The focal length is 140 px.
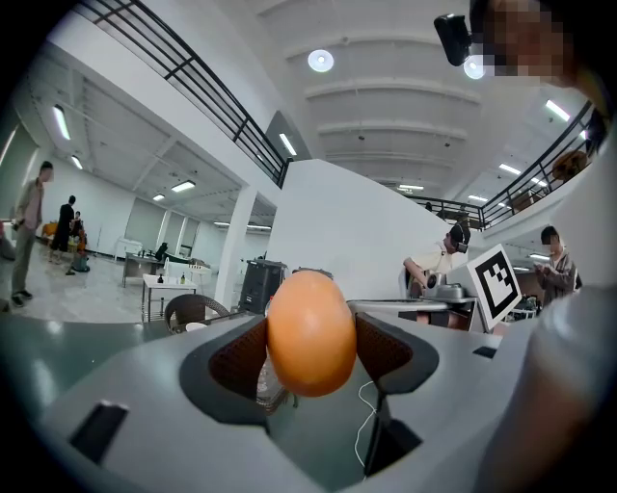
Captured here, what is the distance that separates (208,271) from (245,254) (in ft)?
6.527

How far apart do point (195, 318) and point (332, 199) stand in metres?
2.786

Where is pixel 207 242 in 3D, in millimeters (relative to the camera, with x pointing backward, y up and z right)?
(-5511, 132, -4344)

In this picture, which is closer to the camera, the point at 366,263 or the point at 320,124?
the point at 366,263

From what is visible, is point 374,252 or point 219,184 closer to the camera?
point 374,252

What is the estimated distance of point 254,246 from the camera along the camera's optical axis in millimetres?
6113

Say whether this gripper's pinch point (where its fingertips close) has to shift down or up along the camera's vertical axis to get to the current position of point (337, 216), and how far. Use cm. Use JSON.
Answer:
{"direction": "up", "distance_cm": 61.0}

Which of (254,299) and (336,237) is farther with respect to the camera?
(336,237)

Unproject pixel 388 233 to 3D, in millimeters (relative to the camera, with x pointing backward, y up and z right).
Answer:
(-2354, 206, 1393)

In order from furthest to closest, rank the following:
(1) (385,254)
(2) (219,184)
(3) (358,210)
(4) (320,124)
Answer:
(4) (320,124) > (2) (219,184) > (3) (358,210) > (1) (385,254)

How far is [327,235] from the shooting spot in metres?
2.711

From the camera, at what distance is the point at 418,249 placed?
213.8 centimetres

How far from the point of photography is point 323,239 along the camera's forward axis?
2717 millimetres

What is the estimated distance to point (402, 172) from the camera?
560.6cm

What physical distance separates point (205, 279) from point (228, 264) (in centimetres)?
303.4

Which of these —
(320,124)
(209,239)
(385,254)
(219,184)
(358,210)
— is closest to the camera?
(385,254)

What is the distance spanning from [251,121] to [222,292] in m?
3.165

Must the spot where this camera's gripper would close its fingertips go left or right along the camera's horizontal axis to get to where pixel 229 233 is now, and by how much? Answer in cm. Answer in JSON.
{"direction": "left", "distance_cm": 137.5}

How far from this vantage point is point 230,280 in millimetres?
2248

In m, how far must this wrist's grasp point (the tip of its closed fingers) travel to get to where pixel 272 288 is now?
2.225

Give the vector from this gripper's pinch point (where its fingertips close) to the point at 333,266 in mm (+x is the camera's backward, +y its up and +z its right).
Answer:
(-2450, -323, 419)

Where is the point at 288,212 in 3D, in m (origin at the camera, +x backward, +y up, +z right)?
(-3.102, 0.719, -0.444)

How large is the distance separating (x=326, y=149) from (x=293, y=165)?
123.58 inches

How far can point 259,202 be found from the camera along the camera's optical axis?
12.039 feet

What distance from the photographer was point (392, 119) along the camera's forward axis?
3543mm

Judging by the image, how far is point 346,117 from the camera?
3.917 meters

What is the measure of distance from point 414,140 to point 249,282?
6.673m
